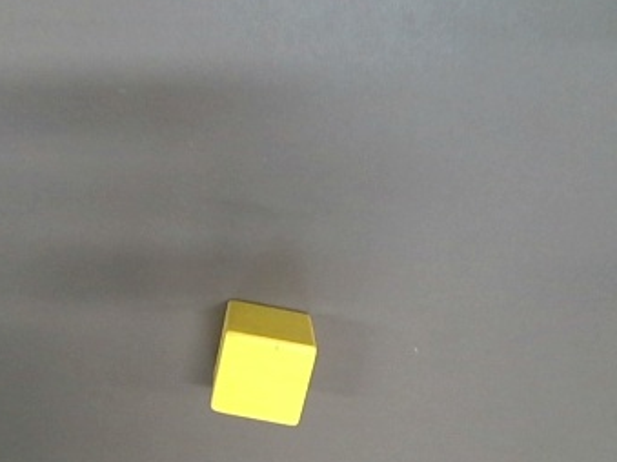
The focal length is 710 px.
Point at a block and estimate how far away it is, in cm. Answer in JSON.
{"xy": [266, 364], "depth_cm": 37.8}
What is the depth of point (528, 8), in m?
0.369
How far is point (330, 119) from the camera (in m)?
0.388
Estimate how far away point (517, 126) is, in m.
0.387
